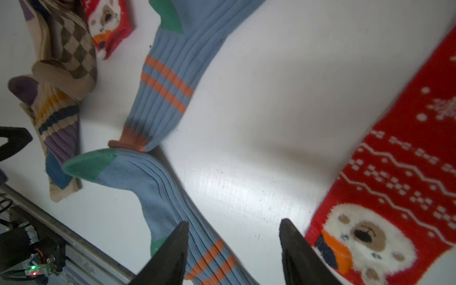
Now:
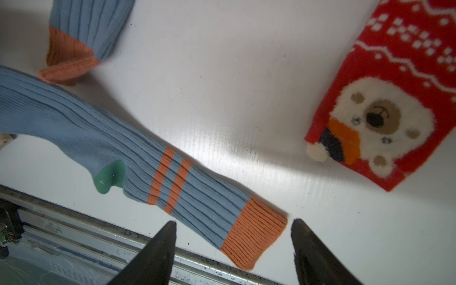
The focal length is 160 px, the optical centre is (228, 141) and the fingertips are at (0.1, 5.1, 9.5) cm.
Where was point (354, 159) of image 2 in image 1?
[347, 269]
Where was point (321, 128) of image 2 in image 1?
[317, 234]
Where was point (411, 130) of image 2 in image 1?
[397, 253]
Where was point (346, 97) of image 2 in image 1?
[334, 216]
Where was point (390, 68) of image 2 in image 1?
[370, 198]
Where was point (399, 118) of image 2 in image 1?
[384, 239]
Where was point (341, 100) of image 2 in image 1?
[330, 217]
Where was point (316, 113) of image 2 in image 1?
[312, 220]
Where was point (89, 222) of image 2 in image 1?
[117, 268]
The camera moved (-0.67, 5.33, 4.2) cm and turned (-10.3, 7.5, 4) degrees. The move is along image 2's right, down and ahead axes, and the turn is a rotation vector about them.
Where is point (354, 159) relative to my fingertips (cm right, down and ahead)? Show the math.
In image 1: (347, 269)
Lens distortion: small, but non-square pixels can throw off triangulation
Estimated depth: about 11.5 cm
Right of the camera = (x - centre x) * depth / focal length = (354 - 228) * 11.5 / 160 = 9.1 cm
Down from the camera = (y - centre y) * depth / focal length = (159 - 141) * 11.5 / 160 = 1.3 cm
From the fingertips = (right, down, depth) - fingertips = (9.1, 1.3, 11.5) - (0.1, 5.1, 9.5) = (9.0, -3.8, 2.0) cm
Is that point where the fingertips would close? no
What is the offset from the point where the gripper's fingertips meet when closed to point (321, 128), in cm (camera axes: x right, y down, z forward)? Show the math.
In image 1: (317, 234)
Lens distortion: small, but non-square pixels can throw off triangulation
Estimated depth: about 11.7 cm
Right of the camera = (x - centre x) * depth / focal length = (321 - 228) * 11.7 / 160 = 6.8 cm
Down from the camera = (y - centre y) * depth / focal length = (128 - 141) * 11.7 / 160 = -1.0 cm
From the fingertips = (right, down, depth) - fingertips = (6.8, -1.0, 11.7) - (0.1, 5.1, 9.5) = (6.7, -6.1, 2.2) cm
Is that point where the fingertips would close? no
